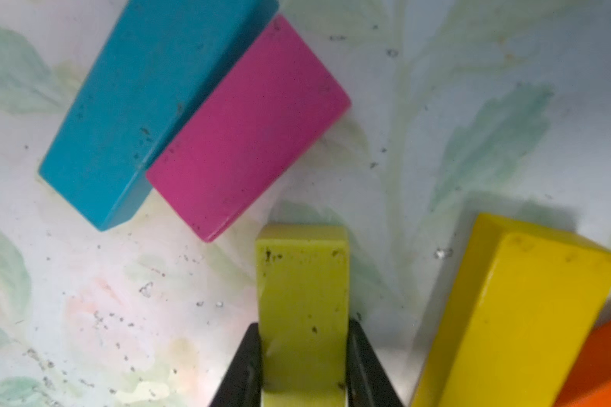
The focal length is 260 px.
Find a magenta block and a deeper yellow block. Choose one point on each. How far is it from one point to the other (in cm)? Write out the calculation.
Magenta block: pixel (279, 100), depth ≈ 6.9 cm
Deeper yellow block: pixel (536, 275), depth ≈ 7.0 cm
Gap in the image plane ≈ 8.2 cm
Depth gap = 7.0 − 6.9 = 0.1 cm
Straight-line distance = √(gap in the image plane² + depth gap²) = √(8.2² + 0.1²) = 8.2 cm
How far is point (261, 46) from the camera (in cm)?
6.6
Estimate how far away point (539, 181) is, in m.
0.08
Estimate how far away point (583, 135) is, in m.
0.07
